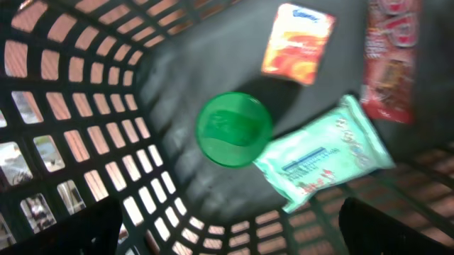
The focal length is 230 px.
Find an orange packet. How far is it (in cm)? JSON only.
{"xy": [303, 25], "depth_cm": 22.8}
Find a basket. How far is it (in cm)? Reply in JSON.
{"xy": [117, 64], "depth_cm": 24.3}
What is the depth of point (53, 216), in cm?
14.4
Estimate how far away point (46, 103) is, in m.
0.170
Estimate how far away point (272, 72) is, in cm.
23.4
